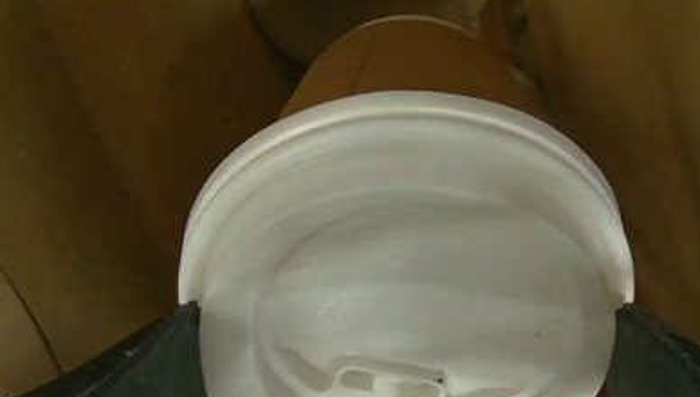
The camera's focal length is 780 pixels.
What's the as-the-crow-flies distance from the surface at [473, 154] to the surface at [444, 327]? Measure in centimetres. The distance is about 3.3cm.
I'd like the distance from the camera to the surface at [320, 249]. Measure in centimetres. It's about 13.3cm away.
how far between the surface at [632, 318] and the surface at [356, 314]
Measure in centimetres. 4.8cm or so.
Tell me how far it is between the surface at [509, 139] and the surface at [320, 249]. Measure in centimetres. Straight line: 3.7cm.
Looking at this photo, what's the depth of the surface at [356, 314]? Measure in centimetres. 13.9cm from the camera.
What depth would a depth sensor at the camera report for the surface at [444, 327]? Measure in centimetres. About 13.9cm from the camera.
